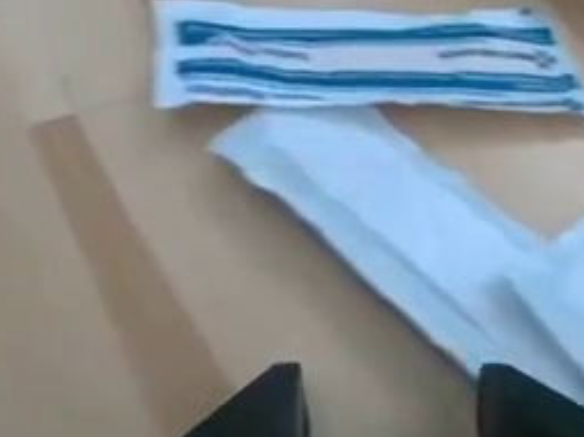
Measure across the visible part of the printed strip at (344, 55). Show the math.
True size ≈ 8.8 cm
Edge pixels: (154, 52), (570, 59)
Size in the image = √((570 - 154)² + (59 - 52)²) = 416 px
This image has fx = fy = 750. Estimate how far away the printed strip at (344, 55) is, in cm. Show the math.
Distance = focal length × true size / size in the image = 750 × 8.8 / 416 = 15.9 cm
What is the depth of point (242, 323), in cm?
12.0
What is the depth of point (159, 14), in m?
0.152
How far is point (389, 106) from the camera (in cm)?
14.9
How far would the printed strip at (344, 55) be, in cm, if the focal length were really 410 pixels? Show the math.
Distance = focal length × true size / size in the image = 410 × 8.8 / 416 = 8.7 cm
